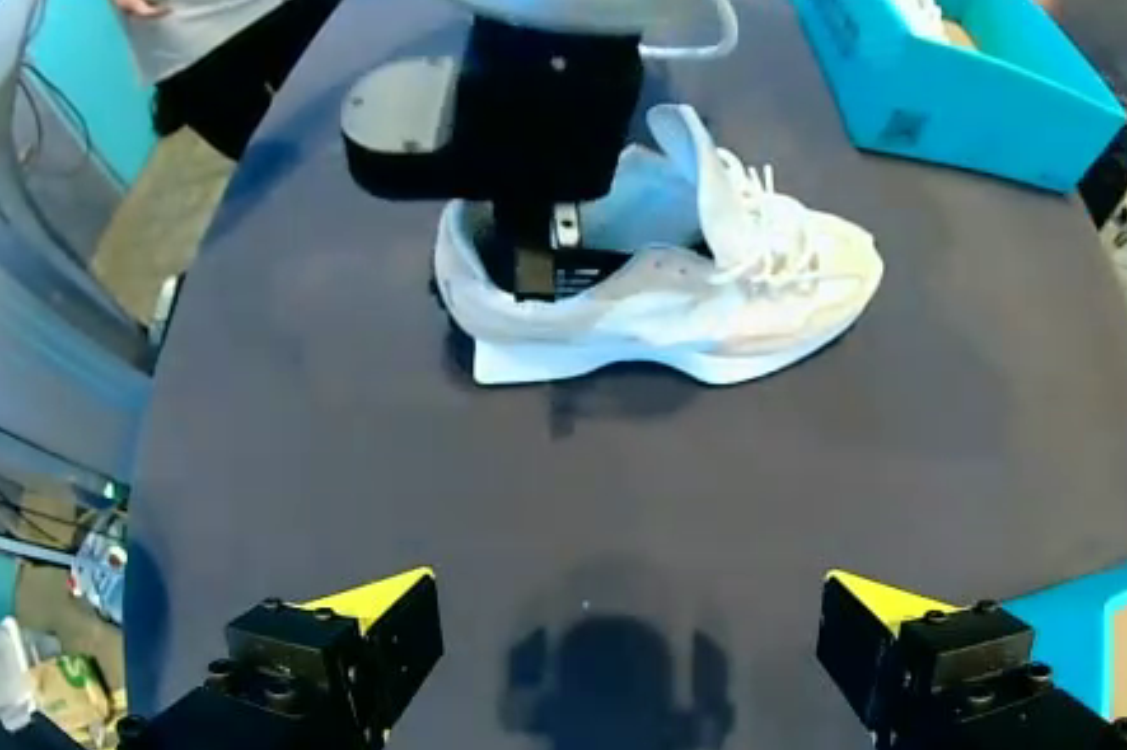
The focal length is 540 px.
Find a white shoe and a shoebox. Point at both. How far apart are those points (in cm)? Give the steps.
White shoe: at (784, 280), depth ≈ 29.1 cm
Shoebox: at (1016, 105), depth ≈ 35.1 cm
Difference across the image ≈ 33.7 cm
Depth difference = 35.1 - 29.1 = 6.0 cm
Straight-line distance = sqrt(difference across the image^2 + depth difference^2) = sqrt(33.7^2 + 6.0^2) = 34.2 cm
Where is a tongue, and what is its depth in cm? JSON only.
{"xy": [677, 128], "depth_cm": 24.4}
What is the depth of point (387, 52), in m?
0.498
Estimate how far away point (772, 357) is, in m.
0.328
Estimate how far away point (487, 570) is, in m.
0.302
